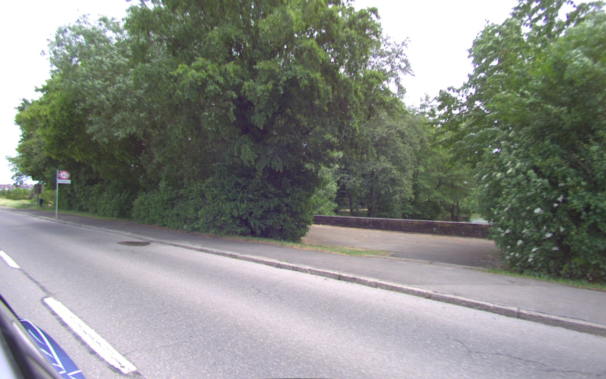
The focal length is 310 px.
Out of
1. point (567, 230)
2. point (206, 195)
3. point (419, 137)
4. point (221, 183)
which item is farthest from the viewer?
point (419, 137)

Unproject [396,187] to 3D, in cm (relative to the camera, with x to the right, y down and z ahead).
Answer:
(959, -13, 3066)

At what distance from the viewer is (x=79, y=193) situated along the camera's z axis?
28.7m

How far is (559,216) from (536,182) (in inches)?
31.5

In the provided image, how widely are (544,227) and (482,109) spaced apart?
3.74 meters

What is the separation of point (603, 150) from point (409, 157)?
23650 mm

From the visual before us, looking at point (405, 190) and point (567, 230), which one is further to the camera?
point (405, 190)

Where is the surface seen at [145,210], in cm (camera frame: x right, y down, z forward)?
(-813, 113, 1674)

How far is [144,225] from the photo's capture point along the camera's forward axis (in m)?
16.0

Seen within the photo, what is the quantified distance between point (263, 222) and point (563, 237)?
890 cm

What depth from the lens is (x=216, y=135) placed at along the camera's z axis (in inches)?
419

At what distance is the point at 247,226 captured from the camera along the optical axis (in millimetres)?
12841

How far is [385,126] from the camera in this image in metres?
11.7

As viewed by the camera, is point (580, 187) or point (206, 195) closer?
point (580, 187)

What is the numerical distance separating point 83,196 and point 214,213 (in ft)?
68.1

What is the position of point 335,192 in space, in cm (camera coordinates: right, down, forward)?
(315, 34, 2659)

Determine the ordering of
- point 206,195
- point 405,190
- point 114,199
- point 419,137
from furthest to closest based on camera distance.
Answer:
point 419,137, point 405,190, point 114,199, point 206,195

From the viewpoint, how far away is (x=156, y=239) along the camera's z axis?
10.9 m

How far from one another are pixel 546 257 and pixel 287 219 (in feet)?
26.9

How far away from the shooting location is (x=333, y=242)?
14951mm

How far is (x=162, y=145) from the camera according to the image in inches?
600

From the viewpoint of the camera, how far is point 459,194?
131 feet

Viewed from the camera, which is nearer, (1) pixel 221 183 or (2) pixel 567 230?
(2) pixel 567 230
